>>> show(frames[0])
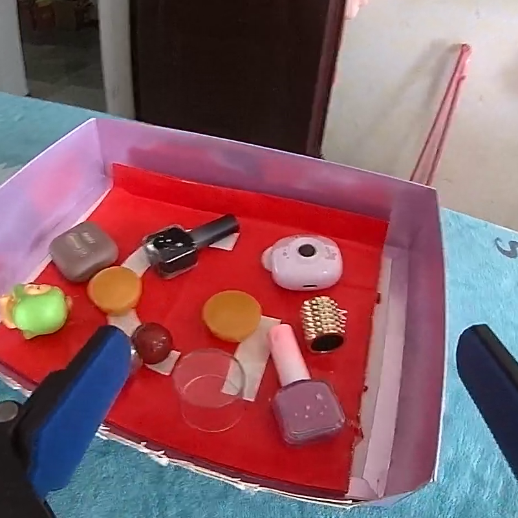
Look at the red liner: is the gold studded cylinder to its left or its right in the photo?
right

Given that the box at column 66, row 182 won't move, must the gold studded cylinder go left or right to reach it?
left

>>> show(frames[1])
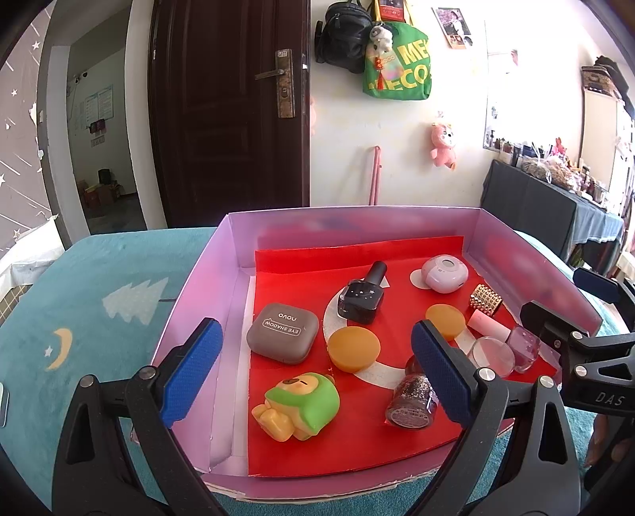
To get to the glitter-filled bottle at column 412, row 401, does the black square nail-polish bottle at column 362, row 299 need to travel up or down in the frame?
down

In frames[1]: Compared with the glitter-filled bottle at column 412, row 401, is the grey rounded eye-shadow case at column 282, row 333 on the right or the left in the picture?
left

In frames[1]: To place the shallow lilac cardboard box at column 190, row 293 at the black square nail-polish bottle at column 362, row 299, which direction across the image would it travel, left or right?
right

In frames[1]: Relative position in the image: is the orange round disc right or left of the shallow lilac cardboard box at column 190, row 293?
right

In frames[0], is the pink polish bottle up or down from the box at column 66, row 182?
down

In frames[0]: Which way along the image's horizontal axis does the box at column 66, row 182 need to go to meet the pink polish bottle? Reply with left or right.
right

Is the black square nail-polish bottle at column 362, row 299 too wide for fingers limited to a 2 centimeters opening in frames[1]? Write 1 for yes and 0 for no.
1

